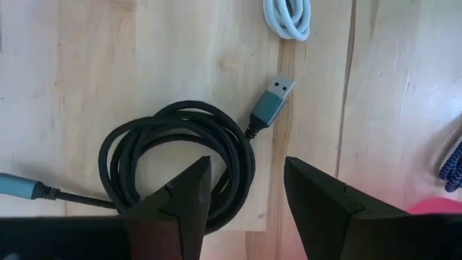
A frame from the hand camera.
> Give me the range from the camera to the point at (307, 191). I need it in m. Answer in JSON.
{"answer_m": 0.081}
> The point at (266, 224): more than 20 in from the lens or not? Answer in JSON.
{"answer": false}
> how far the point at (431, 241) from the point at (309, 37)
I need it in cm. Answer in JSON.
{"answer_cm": 13.2}
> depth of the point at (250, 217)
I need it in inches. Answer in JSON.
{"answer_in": 6.3}
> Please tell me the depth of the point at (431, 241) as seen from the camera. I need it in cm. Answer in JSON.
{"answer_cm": 3.8}
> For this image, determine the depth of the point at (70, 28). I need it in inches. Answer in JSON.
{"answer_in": 5.5}
